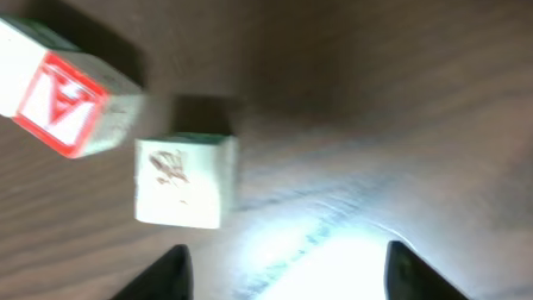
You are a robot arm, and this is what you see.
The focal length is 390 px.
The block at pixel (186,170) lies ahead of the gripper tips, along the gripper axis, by 47 millimetres.
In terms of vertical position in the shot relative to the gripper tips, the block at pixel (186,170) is further up.
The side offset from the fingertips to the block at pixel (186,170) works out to 34 millimetres left.
